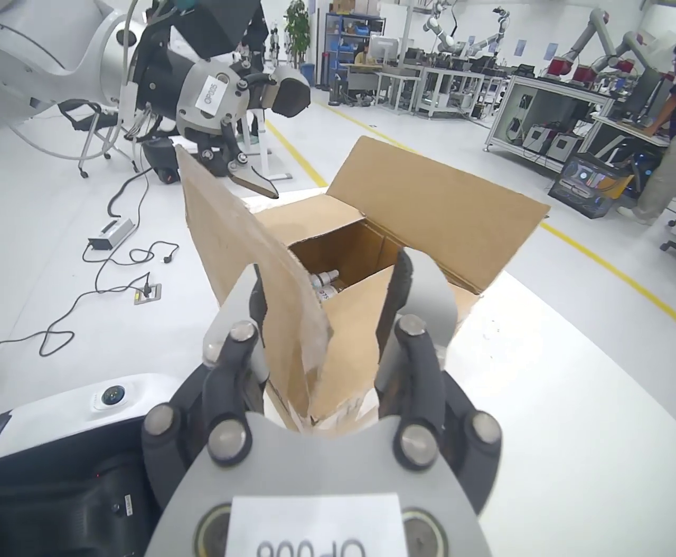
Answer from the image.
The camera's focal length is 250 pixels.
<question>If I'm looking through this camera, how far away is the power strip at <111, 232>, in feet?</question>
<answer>5.0</answer>
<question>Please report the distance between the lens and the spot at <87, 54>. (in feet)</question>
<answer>0.6</answer>
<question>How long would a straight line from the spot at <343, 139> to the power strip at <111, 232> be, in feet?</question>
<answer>9.0</answer>
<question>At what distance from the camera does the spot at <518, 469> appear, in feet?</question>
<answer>0.9</answer>
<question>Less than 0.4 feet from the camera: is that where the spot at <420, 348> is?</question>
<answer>Yes.</answer>
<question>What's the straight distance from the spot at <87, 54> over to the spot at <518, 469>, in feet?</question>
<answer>2.0</answer>
